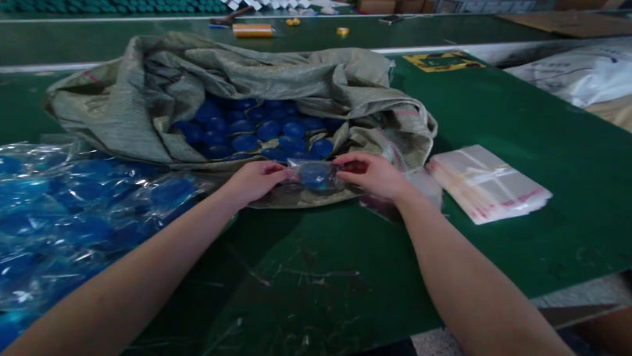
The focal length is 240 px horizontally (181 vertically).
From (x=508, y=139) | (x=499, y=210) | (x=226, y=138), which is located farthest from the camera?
(x=508, y=139)

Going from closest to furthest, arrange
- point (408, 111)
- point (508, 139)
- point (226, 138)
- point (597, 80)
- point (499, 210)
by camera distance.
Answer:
point (499, 210) < point (408, 111) < point (226, 138) < point (508, 139) < point (597, 80)

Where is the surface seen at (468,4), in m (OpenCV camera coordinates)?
(1.092, -1.640, 1.533)

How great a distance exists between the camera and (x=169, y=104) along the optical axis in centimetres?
43.4

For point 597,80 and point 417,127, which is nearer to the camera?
point 417,127

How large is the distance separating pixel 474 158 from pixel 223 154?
470 mm

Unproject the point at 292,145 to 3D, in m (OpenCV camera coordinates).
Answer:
(-0.045, -0.085, 0.473)

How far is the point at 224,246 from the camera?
0.368 meters

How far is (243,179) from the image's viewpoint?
0.359 metres

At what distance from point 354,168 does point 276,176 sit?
0.144 meters

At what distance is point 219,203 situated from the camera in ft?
1.090

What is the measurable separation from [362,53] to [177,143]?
24.16 inches

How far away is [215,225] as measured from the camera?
1.084ft

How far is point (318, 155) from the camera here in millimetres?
458

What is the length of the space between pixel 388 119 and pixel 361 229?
0.979ft

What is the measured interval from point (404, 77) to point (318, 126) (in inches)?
17.95

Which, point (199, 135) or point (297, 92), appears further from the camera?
point (297, 92)

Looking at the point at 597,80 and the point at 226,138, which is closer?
the point at 226,138

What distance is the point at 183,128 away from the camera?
44.8 cm

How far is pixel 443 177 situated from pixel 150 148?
497mm

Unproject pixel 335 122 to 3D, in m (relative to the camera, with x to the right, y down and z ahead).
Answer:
(0.043, -0.161, 0.517)

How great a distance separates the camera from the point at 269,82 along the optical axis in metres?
0.503

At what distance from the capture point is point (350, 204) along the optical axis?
1.359ft
